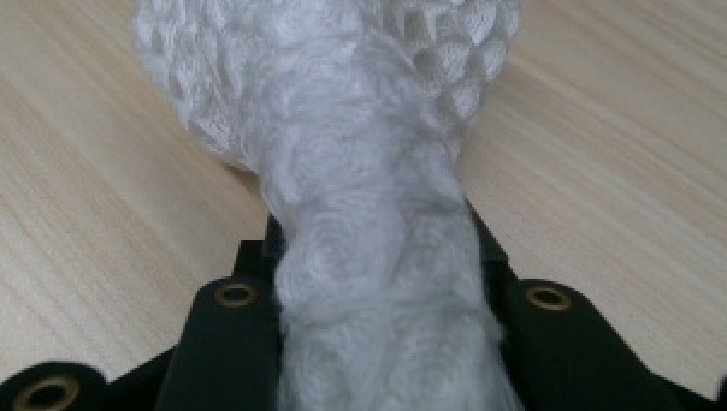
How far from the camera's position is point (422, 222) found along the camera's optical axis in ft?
0.220

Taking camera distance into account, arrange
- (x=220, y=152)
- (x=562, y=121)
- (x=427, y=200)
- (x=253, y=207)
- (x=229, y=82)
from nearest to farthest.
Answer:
1. (x=427, y=200)
2. (x=229, y=82)
3. (x=220, y=152)
4. (x=253, y=207)
5. (x=562, y=121)

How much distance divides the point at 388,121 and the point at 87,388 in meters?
0.051

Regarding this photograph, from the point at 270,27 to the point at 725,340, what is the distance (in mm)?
131

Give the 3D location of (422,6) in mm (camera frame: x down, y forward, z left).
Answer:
(-36, 94, -11)

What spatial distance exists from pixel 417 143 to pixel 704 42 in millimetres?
155

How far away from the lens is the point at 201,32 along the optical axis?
3.68 inches

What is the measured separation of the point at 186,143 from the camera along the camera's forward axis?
0.144 m

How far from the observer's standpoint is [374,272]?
6.4cm

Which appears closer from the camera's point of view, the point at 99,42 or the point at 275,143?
the point at 275,143

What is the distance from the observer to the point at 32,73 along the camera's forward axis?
148 mm

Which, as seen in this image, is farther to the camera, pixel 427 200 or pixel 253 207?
pixel 253 207

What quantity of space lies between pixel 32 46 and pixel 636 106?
188 mm

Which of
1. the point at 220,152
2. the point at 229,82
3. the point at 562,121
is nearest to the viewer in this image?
the point at 229,82

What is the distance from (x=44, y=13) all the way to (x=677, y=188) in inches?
7.87

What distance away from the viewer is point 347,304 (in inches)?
2.50

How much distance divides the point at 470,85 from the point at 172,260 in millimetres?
83

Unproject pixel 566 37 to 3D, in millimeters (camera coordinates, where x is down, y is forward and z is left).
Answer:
(-55, 174, -66)

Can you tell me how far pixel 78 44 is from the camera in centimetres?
15.4

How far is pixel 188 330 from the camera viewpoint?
6.7cm

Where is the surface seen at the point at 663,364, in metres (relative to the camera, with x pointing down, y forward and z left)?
(0.037, 0.134, -0.070)

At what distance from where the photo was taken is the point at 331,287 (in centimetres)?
6.5
